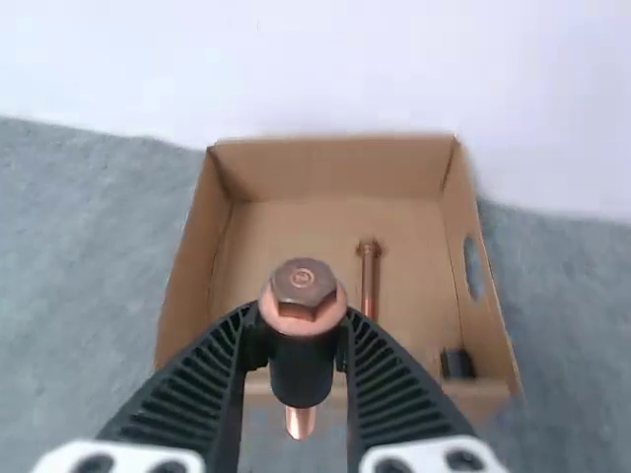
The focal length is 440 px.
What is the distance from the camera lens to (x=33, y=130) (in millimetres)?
464

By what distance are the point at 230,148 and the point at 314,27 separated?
0.358 ft

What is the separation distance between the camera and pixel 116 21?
1.124 ft

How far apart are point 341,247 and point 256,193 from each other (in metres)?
0.087

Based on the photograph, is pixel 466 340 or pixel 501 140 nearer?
pixel 466 340

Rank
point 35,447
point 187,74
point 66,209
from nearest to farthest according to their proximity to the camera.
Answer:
point 35,447 < point 187,74 < point 66,209

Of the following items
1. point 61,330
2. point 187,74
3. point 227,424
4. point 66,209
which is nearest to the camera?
point 227,424

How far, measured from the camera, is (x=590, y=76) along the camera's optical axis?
286mm

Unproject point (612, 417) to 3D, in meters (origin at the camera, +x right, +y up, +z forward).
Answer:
(0.183, -0.115, 0.282)

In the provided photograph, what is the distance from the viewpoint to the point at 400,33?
11.77 inches

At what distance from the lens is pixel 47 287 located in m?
0.350

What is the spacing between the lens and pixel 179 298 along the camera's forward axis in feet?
0.928

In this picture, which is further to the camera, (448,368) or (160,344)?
(448,368)

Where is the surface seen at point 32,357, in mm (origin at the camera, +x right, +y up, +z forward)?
(-208, -86, 316)

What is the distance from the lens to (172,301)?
271 mm

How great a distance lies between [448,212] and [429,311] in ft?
0.270

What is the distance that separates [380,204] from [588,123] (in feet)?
0.528

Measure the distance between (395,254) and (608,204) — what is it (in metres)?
0.175

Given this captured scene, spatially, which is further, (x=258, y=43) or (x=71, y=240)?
(x=71, y=240)

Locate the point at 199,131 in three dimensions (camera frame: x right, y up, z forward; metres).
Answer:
(-0.117, 0.098, 0.416)

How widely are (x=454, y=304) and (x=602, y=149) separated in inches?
6.08

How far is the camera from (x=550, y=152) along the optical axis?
335 millimetres

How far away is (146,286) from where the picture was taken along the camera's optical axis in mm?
349
